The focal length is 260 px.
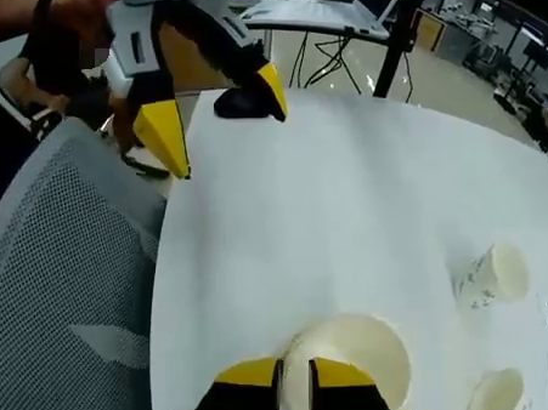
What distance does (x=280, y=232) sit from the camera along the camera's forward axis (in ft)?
0.93

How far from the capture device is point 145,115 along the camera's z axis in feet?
0.41

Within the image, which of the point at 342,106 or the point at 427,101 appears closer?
the point at 342,106

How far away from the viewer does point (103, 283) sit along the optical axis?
20.8 cm

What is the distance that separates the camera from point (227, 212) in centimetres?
29.5

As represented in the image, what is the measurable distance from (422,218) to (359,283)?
0.14 metres

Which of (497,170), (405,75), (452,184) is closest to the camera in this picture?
(452,184)

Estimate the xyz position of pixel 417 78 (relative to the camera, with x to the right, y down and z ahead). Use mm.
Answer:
(1532, -1467, 2248)

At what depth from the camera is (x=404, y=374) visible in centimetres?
10.4

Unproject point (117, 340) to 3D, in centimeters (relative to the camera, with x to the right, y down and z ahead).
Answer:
(-17.2, 13.7, 20.6)

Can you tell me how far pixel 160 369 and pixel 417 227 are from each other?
1.128 ft

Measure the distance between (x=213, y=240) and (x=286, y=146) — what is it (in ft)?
0.58

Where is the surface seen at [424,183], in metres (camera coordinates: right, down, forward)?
(0.231, -0.039, 0.344)

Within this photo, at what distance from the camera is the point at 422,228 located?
11.64 inches

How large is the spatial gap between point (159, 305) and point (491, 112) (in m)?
3.70

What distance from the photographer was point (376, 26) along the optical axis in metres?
0.35

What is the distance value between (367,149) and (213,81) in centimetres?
162.4

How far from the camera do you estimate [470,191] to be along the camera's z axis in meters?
0.35

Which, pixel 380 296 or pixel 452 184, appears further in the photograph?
pixel 452 184

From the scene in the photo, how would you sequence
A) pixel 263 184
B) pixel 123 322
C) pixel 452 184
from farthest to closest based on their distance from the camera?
pixel 452 184
pixel 263 184
pixel 123 322

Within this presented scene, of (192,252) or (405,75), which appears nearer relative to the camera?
(192,252)

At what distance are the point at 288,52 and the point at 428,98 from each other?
1428mm

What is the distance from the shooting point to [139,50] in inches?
4.57
